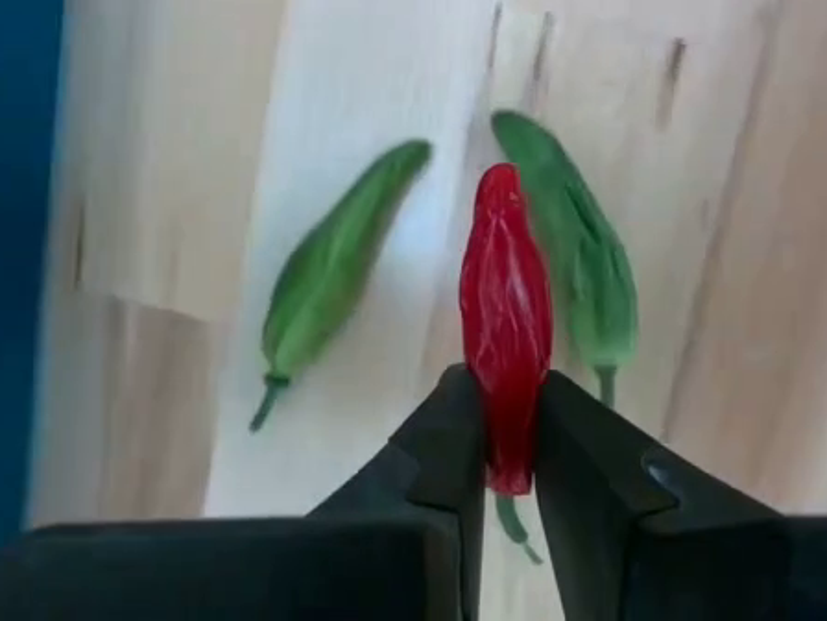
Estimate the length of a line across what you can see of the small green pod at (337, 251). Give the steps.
Actual size ≈ 7.0 cm
Edge pixels: (249, 428), (388, 150)
Apparent size = sqrt((388 - 249)^2 + (428 - 150)^2) = 311 px
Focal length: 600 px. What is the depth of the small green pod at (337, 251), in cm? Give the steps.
Depth = focal length * actual size / apparent size = 600 * 7.0 / 311 = 13.5 cm
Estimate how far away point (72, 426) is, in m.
0.141
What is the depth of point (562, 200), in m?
0.115
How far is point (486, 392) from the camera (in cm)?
9.7
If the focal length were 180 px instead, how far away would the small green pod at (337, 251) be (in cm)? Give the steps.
Depth = focal length * actual size / apparent size = 180 * 7.0 / 311 = 4.1 cm
